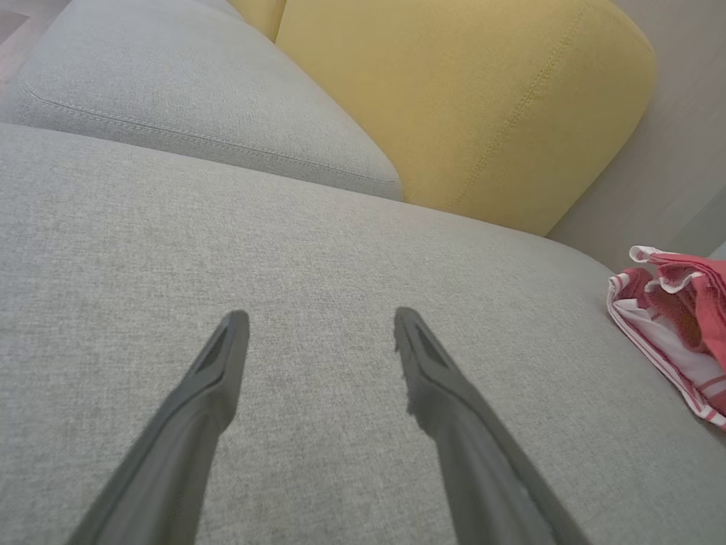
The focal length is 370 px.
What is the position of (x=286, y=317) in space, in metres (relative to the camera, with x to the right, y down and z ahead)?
(-0.037, 0.022, 0.175)

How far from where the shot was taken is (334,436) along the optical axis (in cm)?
13.9

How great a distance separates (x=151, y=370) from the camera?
12.4 cm

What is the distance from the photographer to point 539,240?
56.6 cm

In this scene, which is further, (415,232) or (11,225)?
(415,232)

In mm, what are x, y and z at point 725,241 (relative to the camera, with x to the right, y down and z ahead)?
(682, -59, 749)

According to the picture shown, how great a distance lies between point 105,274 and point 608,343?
1.191 ft

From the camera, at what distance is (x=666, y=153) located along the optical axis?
2.203ft

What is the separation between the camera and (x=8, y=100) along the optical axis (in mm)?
343

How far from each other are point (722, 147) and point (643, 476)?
0.642 metres

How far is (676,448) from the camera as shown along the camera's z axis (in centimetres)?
25.0

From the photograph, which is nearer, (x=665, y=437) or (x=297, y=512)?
(x=297, y=512)

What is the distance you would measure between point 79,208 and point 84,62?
13.98 inches

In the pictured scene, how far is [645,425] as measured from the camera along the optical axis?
0.250 m

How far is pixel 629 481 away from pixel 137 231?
0.948 feet

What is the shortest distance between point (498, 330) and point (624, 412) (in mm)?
94

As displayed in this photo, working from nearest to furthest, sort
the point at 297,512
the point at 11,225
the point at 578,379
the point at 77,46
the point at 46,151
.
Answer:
the point at 297,512 → the point at 11,225 → the point at 46,151 → the point at 578,379 → the point at 77,46

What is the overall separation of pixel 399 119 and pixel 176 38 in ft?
1.357

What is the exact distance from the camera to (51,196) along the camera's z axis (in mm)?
171

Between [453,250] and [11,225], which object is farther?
[453,250]

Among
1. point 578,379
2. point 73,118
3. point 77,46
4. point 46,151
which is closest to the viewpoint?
point 46,151

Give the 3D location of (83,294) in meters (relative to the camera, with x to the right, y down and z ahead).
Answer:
(-0.112, 0.009, 0.134)

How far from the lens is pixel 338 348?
0.174 meters
